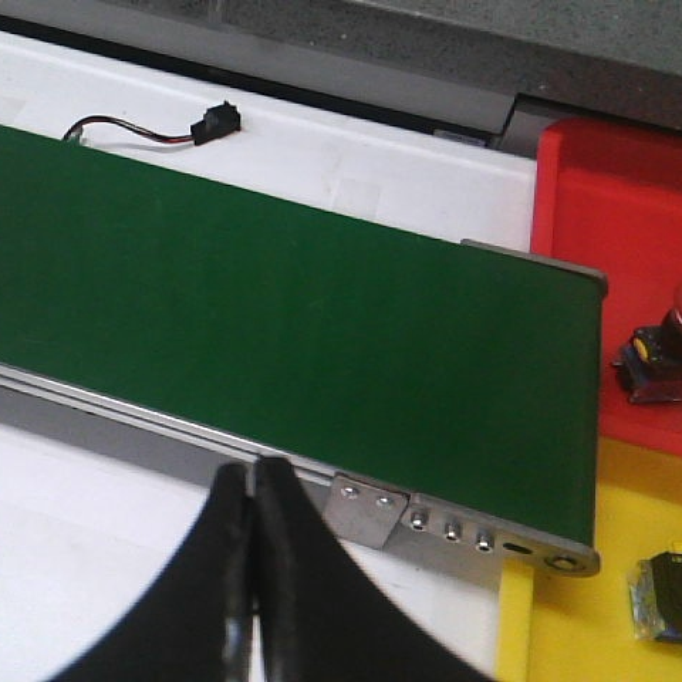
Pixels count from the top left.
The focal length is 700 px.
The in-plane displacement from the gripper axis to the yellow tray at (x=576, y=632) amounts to 0.15 m right and 0.18 m down.
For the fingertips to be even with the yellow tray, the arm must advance 0.17 m.
